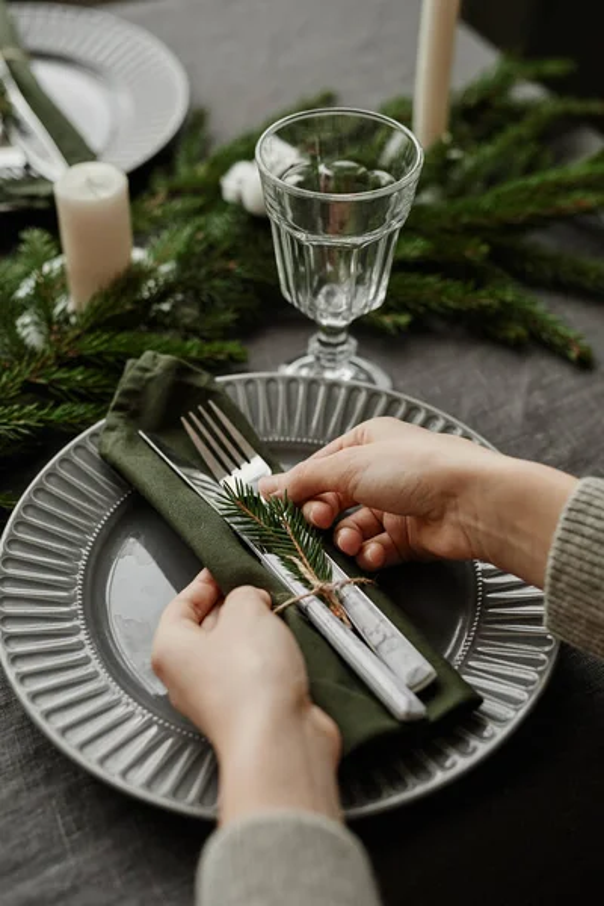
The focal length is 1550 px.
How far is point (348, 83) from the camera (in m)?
1.164
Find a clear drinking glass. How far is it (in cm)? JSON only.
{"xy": [337, 222], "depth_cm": 81.1}
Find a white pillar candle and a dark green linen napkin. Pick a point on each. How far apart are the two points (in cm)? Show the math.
White pillar candle: at (92, 227), depth ≈ 88.5 cm
Dark green linen napkin: at (227, 554), depth ≈ 73.3 cm
Difference in the image plane ≈ 19.6 cm
Depth difference = 88.5 - 73.3 = 15.2 cm
Distance = √(difference in the image plane² + depth difference²) = √(19.6² + 15.2²) = 24.8 cm
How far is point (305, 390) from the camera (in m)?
0.850
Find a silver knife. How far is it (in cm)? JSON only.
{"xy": [308, 603], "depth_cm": 71.1}
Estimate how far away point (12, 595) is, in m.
0.736
